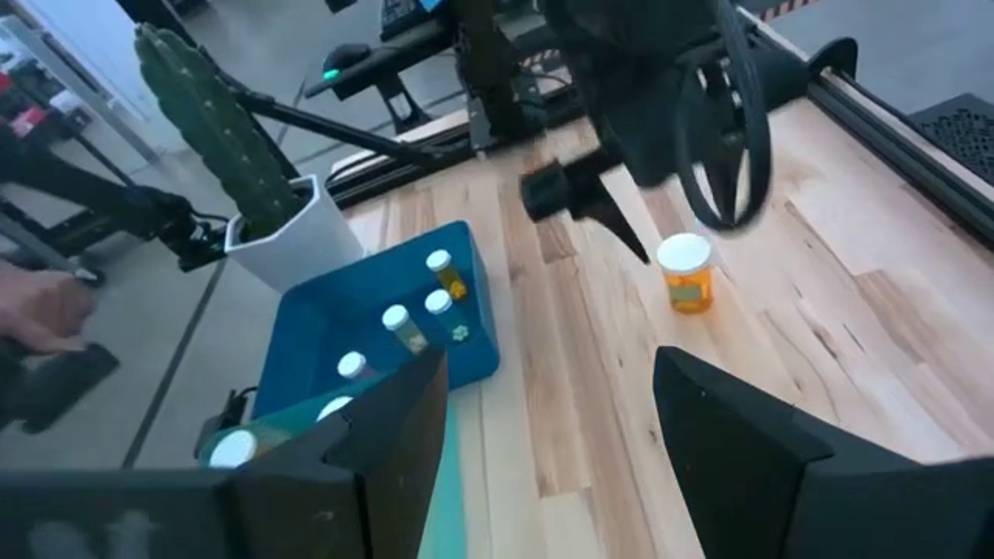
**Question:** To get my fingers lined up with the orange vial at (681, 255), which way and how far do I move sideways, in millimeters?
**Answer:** right by 142

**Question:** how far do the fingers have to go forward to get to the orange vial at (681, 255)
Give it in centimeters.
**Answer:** 31.9

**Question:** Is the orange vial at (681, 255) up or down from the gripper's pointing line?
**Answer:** down

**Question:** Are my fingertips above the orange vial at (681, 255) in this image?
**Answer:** no

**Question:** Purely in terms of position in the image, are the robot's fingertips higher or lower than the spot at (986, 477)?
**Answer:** higher

